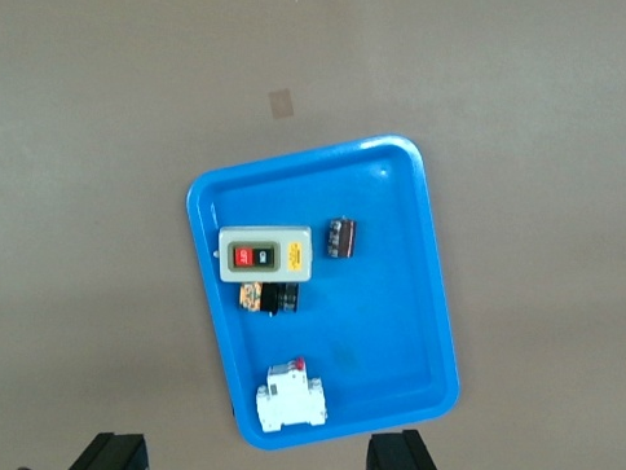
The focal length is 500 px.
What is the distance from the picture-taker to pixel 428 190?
58.8 centimetres

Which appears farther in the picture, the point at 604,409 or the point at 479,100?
the point at 604,409

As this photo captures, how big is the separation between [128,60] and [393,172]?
323 millimetres

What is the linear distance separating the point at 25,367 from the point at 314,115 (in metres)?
0.460

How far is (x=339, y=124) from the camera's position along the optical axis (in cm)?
57.7

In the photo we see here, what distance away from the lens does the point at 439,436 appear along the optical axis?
0.614 meters

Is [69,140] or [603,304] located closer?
[69,140]

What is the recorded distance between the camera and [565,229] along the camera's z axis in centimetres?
59.8

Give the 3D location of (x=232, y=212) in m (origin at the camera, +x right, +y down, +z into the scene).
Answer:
(-0.094, -0.025, 0.580)

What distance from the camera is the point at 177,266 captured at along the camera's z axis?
58.3 centimetres

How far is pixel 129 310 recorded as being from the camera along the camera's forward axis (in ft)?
1.918

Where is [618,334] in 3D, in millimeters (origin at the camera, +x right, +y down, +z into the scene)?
(369, 121, 611)

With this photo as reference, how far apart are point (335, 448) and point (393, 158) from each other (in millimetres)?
358

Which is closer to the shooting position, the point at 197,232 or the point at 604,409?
the point at 197,232

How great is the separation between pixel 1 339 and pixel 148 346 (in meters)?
0.179

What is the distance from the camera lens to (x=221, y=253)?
52.8 centimetres

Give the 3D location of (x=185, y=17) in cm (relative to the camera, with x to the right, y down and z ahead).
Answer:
(-14.1, -23.9, 56.1)

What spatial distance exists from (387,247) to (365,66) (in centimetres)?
20.4

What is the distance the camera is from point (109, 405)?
0.593 meters

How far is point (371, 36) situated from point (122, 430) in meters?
0.551

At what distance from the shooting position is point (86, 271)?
1.898 feet
